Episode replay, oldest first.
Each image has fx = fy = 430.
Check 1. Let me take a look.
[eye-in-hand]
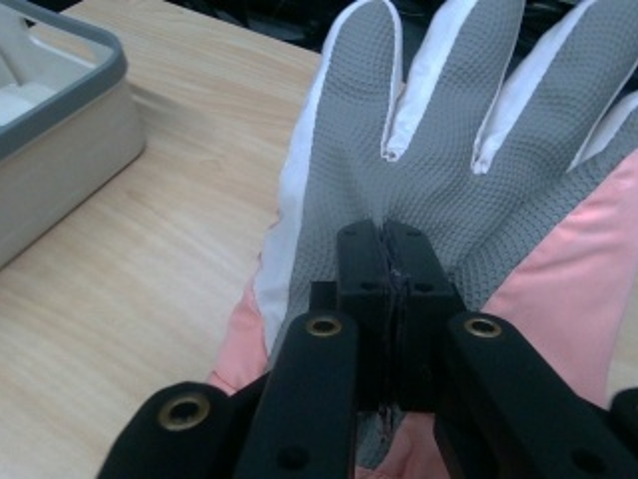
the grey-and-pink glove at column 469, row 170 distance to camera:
5.6 inches
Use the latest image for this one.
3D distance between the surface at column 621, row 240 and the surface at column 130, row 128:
13.2 inches
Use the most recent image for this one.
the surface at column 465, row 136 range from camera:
5.7 inches
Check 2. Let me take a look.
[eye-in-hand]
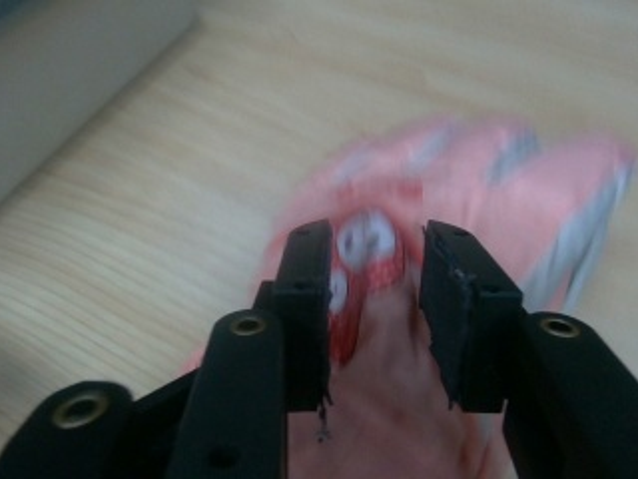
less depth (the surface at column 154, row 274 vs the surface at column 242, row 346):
The surface at column 242, row 346
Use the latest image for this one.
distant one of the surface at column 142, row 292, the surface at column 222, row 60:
The surface at column 222, row 60
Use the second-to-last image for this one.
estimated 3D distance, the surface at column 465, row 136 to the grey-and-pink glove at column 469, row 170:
0.5 inches
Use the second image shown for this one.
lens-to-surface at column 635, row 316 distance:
7.3 inches
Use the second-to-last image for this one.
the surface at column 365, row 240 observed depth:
3.9 inches
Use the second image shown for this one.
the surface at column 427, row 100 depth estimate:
10.2 inches
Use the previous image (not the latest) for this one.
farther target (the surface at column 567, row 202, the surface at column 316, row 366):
The surface at column 567, row 202
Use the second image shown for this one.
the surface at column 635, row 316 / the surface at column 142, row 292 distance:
8.8 inches
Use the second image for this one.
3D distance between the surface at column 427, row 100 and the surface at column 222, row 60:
5.3 inches
